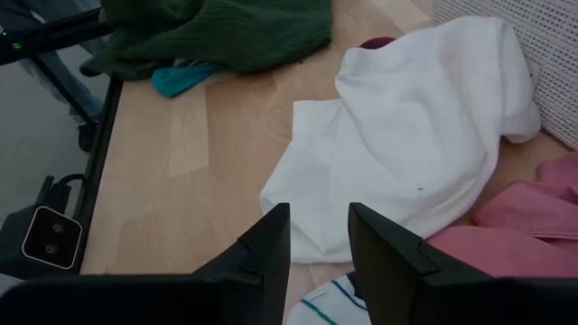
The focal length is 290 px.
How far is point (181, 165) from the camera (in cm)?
29.8
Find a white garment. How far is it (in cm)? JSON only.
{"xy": [392, 149], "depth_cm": 21.9}
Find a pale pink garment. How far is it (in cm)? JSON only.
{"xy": [520, 244], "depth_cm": 17.2}
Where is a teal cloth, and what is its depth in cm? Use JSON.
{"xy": [173, 79], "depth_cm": 37.3}
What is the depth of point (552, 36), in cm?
21.4
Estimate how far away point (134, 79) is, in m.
0.41
